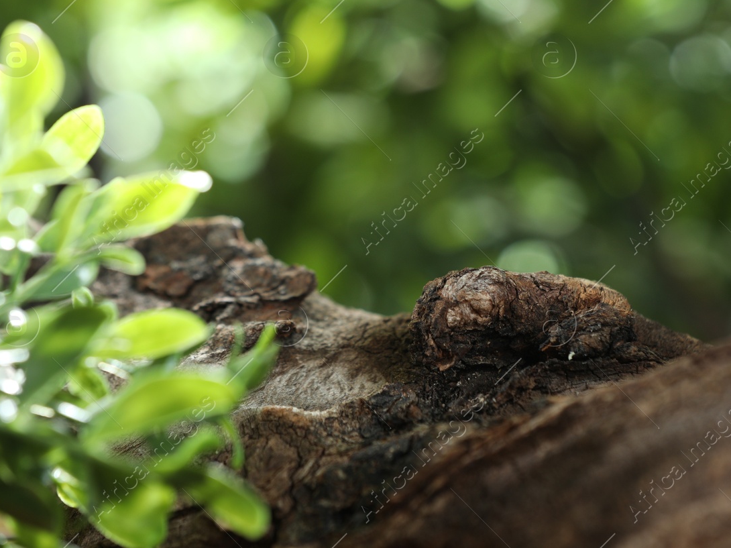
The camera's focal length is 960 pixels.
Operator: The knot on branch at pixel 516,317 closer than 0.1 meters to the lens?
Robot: no
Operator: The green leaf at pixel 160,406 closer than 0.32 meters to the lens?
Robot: yes
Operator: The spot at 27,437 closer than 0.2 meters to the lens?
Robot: yes
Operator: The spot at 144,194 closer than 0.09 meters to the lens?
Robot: no
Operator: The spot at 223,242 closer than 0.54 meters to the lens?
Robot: yes
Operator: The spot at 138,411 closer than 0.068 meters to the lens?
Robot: no
